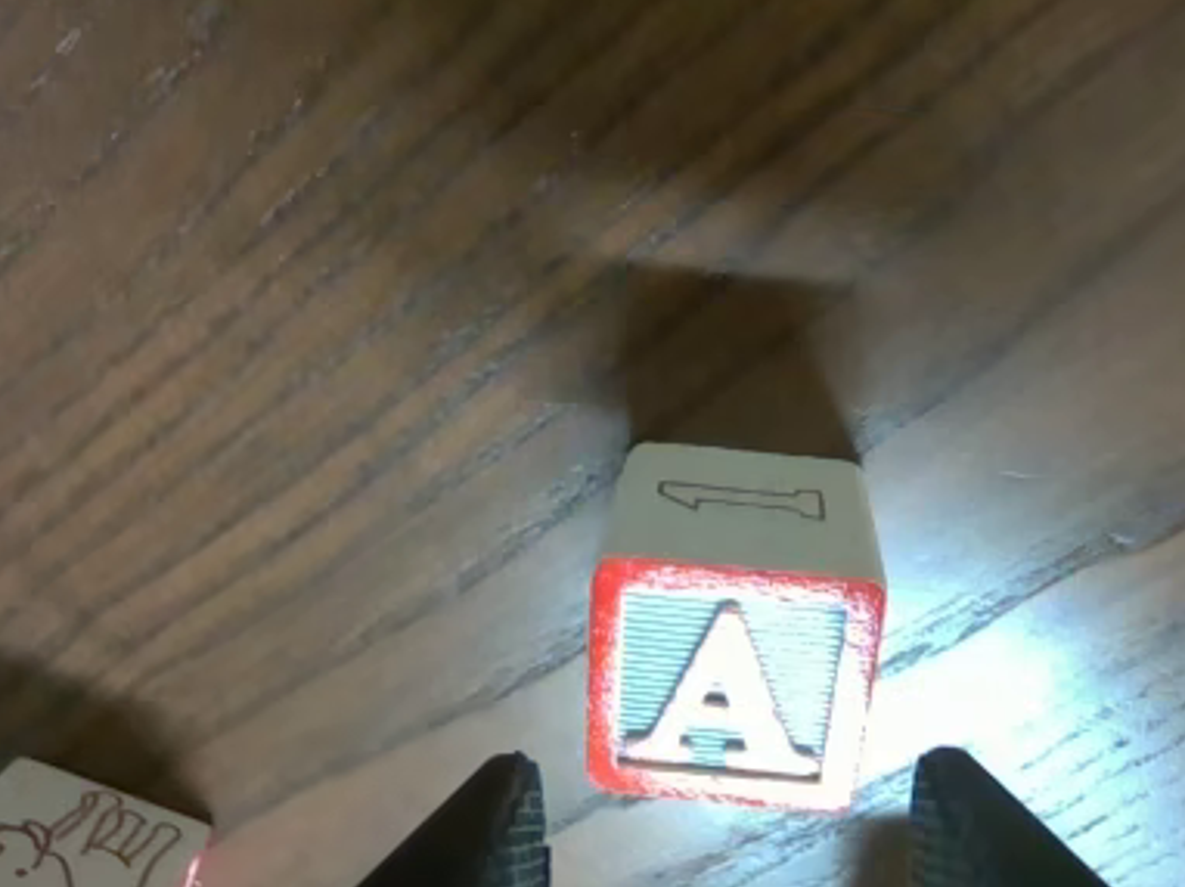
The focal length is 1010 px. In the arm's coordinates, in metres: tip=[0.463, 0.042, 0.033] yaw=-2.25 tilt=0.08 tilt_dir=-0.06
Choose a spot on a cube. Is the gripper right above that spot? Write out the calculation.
Cube: at (736, 606)
Going straight down, the gripper lands at: (721, 742)
Error right in the image ≈ 0.001 m
Error up in the image ≈ 0.016 m
Image right, in the arm's axes = (cos(yaw), sin(yaw)) = (cos(-2.25), sin(-2.25)) = (-0.628, -0.778)
Image up, in the arm's axes = (-sin(yaw), cos(yaw)) = (0.778, -0.628)
Move = error right · image right + error up · image up = 0.001 · (-0.628, -0.778) + 0.016 · (0.778, -0.628) = (0.012, -0.011) m
Target = tip + move = (0.463, 0.042) + (0.012, -0.011) = (0.475, 0.031) m
Distance to move = √(0.012² + (-0.011)²) = 0.016 m
Lined up (within 0.02 m)? 0.016 < 0.02, so yes
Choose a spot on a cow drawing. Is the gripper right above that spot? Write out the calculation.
Cow drawing: at (60, 873)
Going straight down, the gripper lands at: (721, 742)
Error right in the image ≈ -0.092 m
Error up in the image ≈ -0.037 m
Image right, in the arm's axes = (cos(yaw), sin(yaw)) = (cos(-2.25), sin(-2.25)) = (-0.628, -0.778)
Image up, in the arm's axes = (-sin(yaw), cos(yaw)) = (0.778, -0.628)
Move = error right · image right + error up · image up = -0.092 · (-0.628, -0.778) + (-0.037) · (0.778, -0.628) = (0.029, 0.095) m
Target = tip + move = (0.463, 0.042) + (0.029, 0.095) = (0.492, 0.137) m
Distance to move = √(0.029² + 0.095²) = 0.099 m
Lined up (within 0.02 m)? 0.099 ≥ 0.02, so no
